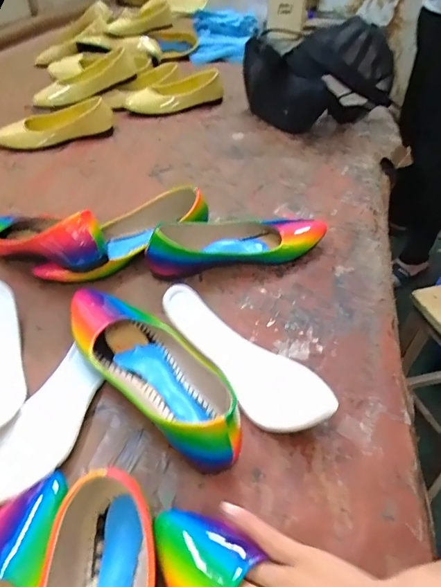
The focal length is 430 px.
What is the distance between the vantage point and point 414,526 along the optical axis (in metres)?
0.35

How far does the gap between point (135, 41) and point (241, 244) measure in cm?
100.5

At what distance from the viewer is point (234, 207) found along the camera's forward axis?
0.70m

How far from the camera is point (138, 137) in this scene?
0.92 metres

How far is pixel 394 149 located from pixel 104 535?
2.692 feet

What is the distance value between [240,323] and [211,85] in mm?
764

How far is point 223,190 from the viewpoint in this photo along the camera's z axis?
0.74 metres

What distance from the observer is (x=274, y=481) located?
0.37 m

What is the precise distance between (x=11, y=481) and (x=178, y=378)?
169 millimetres

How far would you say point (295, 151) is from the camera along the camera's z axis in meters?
0.85

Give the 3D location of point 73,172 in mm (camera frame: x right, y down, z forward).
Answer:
(-278, -230, 819)

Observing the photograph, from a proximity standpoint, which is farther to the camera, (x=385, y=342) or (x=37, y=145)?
(x=37, y=145)

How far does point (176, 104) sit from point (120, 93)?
133mm

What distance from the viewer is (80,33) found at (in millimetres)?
1298

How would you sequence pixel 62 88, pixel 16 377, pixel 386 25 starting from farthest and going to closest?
pixel 386 25 → pixel 62 88 → pixel 16 377

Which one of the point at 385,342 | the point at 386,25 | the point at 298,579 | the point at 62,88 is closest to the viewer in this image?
the point at 298,579

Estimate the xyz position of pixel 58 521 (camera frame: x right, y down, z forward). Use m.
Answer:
(-0.111, 0.157, 0.297)

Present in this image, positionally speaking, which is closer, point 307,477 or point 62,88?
point 307,477

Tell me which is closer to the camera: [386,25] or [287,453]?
[287,453]

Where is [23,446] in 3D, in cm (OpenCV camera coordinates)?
(-16.9, 13.1, 37.2)

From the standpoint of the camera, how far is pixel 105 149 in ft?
2.89

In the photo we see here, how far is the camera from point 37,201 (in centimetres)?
72.9

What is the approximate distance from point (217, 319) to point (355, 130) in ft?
2.00
